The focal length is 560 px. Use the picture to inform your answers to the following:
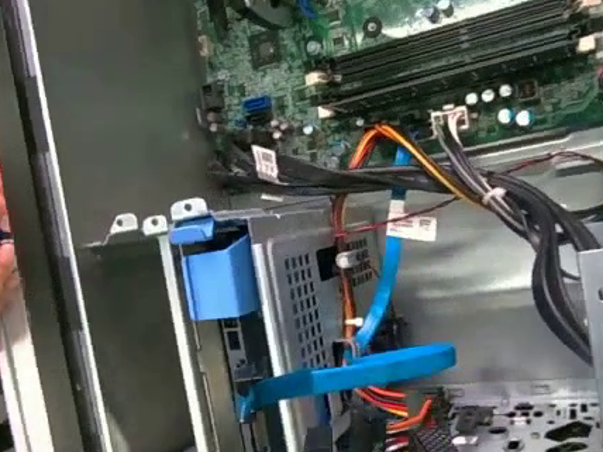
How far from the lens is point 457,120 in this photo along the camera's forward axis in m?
0.285

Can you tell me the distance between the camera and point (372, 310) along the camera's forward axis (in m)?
0.286

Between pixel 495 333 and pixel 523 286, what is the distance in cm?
3.3

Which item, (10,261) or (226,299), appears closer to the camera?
(226,299)

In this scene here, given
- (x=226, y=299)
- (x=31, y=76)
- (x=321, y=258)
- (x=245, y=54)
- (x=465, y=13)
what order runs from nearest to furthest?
1. (x=226, y=299)
2. (x=31, y=76)
3. (x=321, y=258)
4. (x=465, y=13)
5. (x=245, y=54)

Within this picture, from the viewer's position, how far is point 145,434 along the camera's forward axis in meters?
0.269

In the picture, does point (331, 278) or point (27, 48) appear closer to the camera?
point (27, 48)

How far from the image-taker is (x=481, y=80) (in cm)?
29.5

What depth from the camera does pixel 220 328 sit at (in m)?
0.226

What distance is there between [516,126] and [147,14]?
0.219 metres

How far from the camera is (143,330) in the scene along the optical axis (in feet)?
0.940

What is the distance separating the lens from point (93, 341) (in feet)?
0.789

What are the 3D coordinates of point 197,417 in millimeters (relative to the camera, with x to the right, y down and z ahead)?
(-43, 80, 233)

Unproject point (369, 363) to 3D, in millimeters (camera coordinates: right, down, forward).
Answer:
(23, 46, 183)

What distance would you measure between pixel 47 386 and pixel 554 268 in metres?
0.214

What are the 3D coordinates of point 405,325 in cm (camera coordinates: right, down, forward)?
(6.5, 6.2, 34.4)

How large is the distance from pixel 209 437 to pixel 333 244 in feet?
0.361

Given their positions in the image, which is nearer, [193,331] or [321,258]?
[193,331]

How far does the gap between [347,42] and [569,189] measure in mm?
154

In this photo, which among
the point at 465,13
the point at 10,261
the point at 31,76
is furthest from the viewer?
the point at 10,261

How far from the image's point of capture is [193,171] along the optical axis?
0.351 metres

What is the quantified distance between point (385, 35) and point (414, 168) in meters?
0.094

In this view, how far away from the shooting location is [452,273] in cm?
33.5
